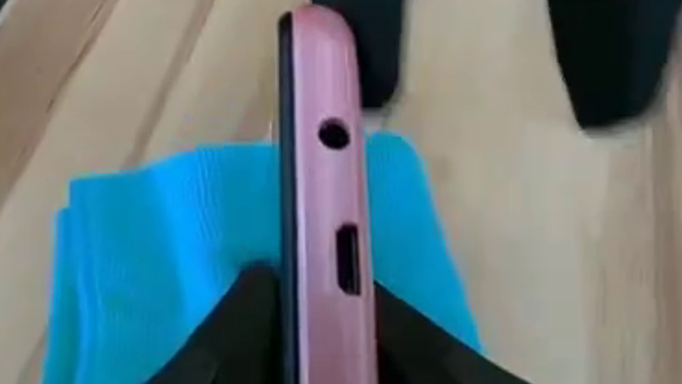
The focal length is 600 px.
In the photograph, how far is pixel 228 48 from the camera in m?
0.248

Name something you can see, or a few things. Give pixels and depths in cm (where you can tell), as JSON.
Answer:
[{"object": "cloth", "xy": [161, 272]}, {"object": "pink case", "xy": [322, 207], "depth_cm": 7.2}]

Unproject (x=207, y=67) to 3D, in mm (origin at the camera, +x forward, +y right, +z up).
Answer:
(244, -55, 52)

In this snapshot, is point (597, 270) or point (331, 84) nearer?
point (331, 84)

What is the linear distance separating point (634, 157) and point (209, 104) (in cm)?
16.4

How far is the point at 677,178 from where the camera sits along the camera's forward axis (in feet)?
0.790

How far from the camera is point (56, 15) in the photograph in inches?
9.67

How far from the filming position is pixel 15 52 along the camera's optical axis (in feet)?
0.775

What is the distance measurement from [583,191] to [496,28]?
7.8 cm

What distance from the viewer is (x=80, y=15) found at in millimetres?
247

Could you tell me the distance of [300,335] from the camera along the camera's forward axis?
0.223 feet

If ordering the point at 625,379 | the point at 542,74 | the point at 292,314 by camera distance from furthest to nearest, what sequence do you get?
the point at 542,74, the point at 625,379, the point at 292,314

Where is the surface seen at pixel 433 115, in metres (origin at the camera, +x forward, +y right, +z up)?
(0.245, 0.035, 0.030)

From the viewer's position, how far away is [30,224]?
20.8 centimetres

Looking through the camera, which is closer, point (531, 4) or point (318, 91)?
point (318, 91)

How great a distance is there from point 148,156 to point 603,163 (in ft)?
0.565

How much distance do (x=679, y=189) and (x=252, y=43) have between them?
172mm

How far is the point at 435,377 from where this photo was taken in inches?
2.66
